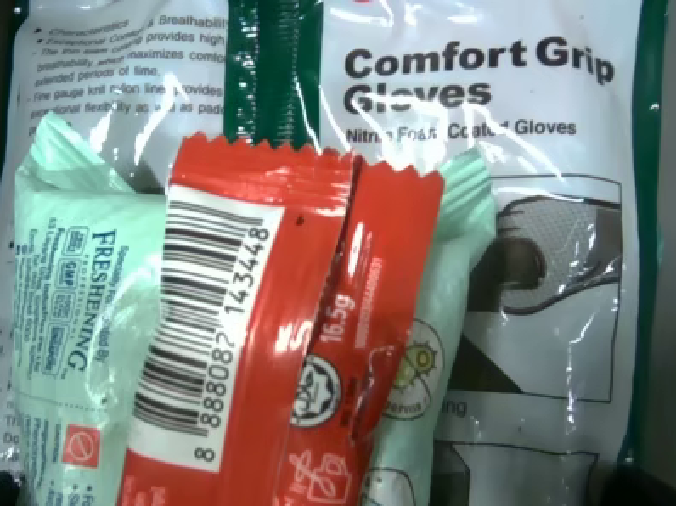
the green packet @ (89, 223) sideways correction: Left by 3.1cm
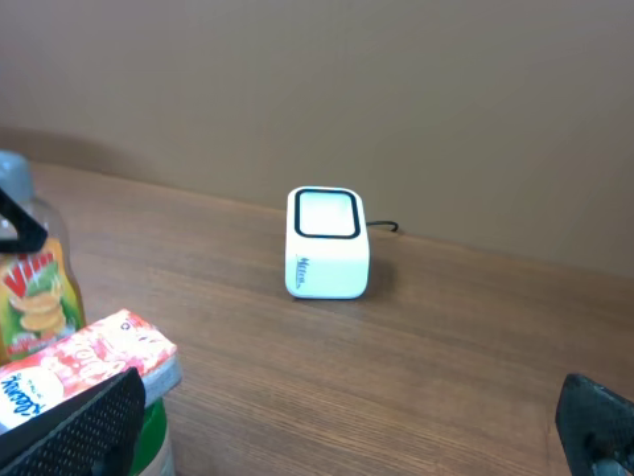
the yellow bottle sideways correction: Left by 20.1cm
